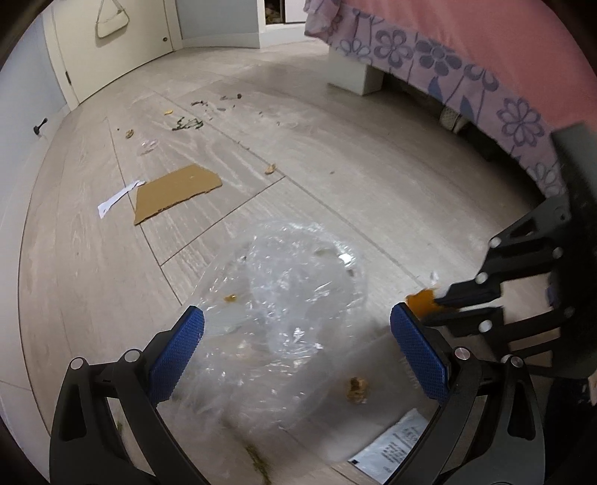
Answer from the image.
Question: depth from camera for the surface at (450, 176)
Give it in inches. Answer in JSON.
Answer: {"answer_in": 10.2}

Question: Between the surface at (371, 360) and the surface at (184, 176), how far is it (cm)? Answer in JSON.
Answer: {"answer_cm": 28.3}

